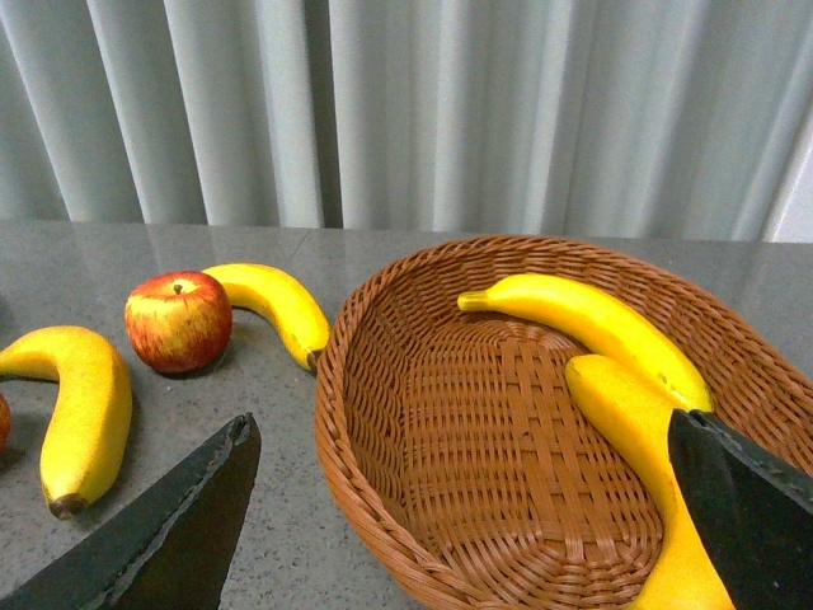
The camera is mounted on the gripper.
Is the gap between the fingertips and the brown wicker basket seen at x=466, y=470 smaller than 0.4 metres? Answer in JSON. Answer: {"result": true}
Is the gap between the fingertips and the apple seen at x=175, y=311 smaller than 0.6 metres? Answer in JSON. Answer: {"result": true}
